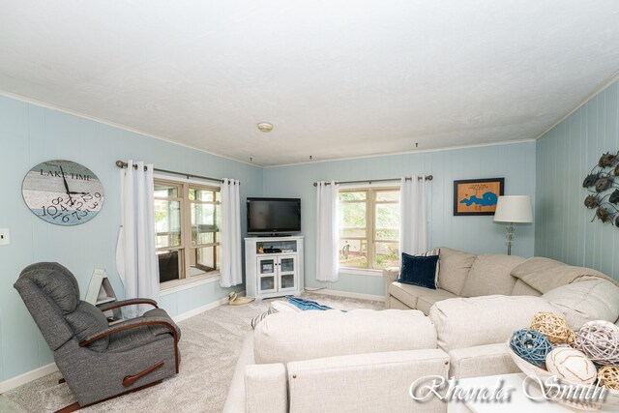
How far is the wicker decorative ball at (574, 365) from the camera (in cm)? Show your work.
Endpoints: (546, 357), (597, 374)
True size ≈ 17.6 cm
Size in the image = √((597 − 546)² + (374 − 357)²) = 54 px
Focal length ≈ 260 px
Depth = focal length × true size / size in the image = 260 × 17.6 / 54 = 84.7 cm
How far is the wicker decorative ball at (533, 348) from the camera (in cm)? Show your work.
Endpoints: (511, 336), (550, 351)
True size ≈ 15.0 cm
Size in the image = √((550 − 511)² + (351 − 336)²) = 42 px
Depth = focal length × true size / size in the image = 260 × 15.0 / 42 = 92.9 cm
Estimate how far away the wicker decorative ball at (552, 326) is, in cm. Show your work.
Endpoints: (534, 314), (574, 341)
True size ≈ 18.1 cm
Size in the image = √((574 − 534)² + (341 − 314)²) = 48 px
Depth = focal length × true size / size in the image = 260 × 18.1 / 48 = 98.0 cm
